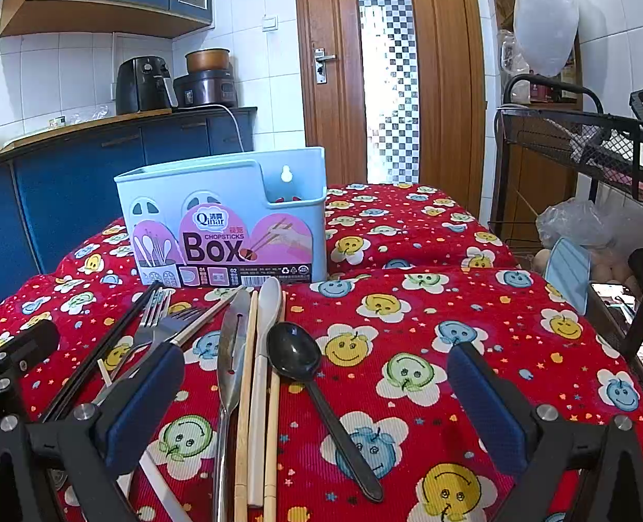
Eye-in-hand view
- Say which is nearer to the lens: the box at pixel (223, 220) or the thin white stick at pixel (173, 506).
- the thin white stick
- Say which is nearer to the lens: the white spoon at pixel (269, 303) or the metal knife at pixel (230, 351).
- the metal knife
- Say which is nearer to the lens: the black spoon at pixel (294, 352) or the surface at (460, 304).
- the black spoon at pixel (294, 352)
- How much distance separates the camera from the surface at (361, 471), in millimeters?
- Somewhere near 111 millimeters.
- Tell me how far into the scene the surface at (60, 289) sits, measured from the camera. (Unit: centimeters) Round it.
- Around 27 centimeters.
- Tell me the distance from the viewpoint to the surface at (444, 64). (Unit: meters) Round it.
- Approximately 1.16 meters.
